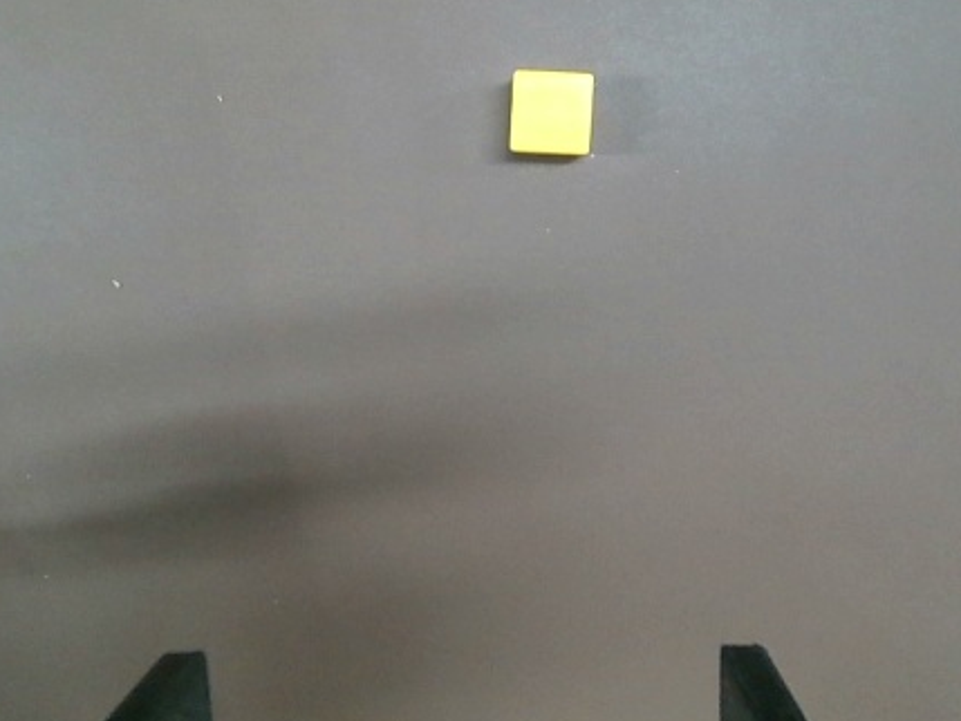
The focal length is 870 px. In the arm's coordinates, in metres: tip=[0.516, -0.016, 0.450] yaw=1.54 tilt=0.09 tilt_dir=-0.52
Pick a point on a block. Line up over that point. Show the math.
Block: pixel (549, 97)
Spot straight below the gripper: (528, 304)
Error right in the image ≈ 0.016 m
Error up in the image ≈ 0.139 m
Image right, in the arm's axes = (cos(yaw), sin(yaw)) = (cos(1.54), sin(1.54)) = (0.031, 1.000)
Image up, in the arm's axes = (-sin(yaw), cos(yaw)) = (-1.000, 0.031)
Move = error right · image right + error up · image up = 0.016 · (0.031, 1.000) + 0.139 · (-1.000, 0.031) = (-0.139, 0.020) m
Target = tip + move = (0.516, -0.016) + (-0.139, 0.020) = (0.377, 0.004) m
Distance to move = √((-0.139)² + 0.020²) = 0.140 m
Already lined up (within 0.02 m)? 0.140 ≥ 0.02, so no
